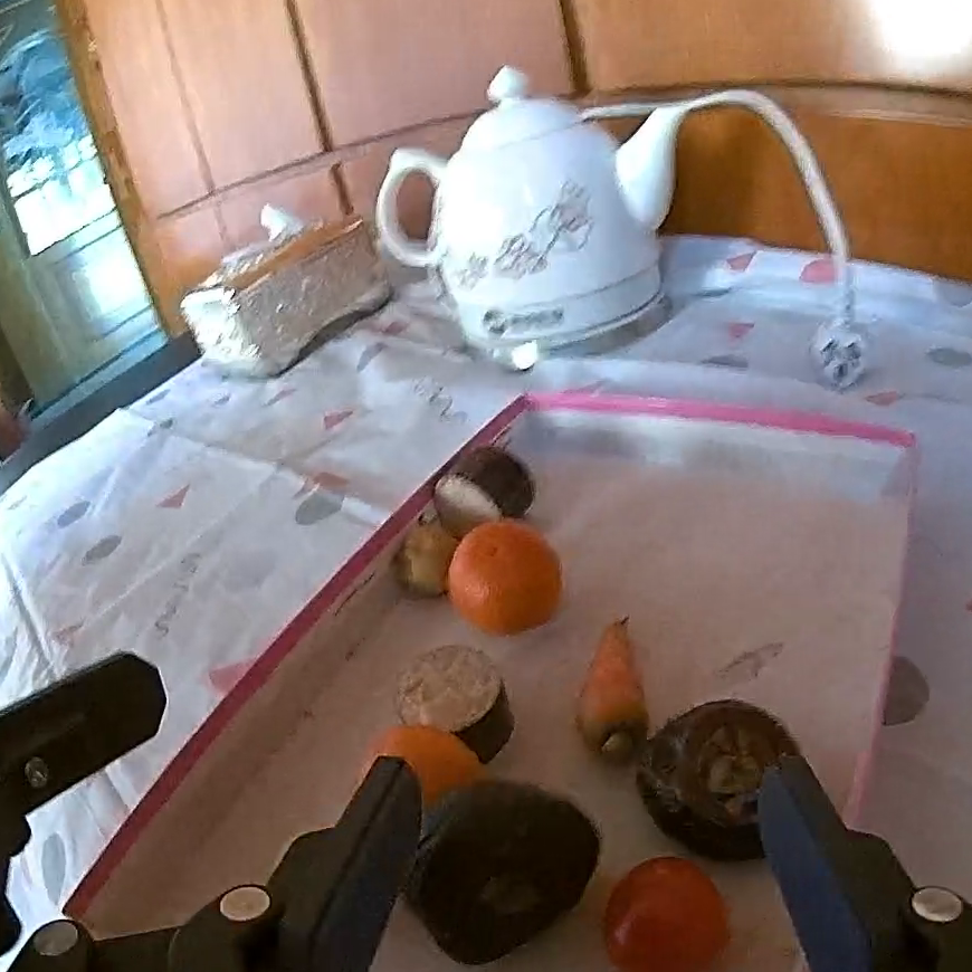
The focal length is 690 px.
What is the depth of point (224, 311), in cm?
48.8
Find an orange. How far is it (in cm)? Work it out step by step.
Pixel: (501, 572)
Edges: (504, 520), (504, 635)
Size in the image = 635 - 520 = 115 px
Actual size ≈ 3.8 cm
Distance = focal length * actual size / size in the image = 690 * 3.8 / 115 = 22.8 cm
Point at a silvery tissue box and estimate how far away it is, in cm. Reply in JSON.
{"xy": [296, 289], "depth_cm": 51.3}
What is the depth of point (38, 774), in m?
0.082
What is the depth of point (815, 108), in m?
0.362
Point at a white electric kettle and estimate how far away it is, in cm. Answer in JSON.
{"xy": [544, 219], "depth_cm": 35.9}
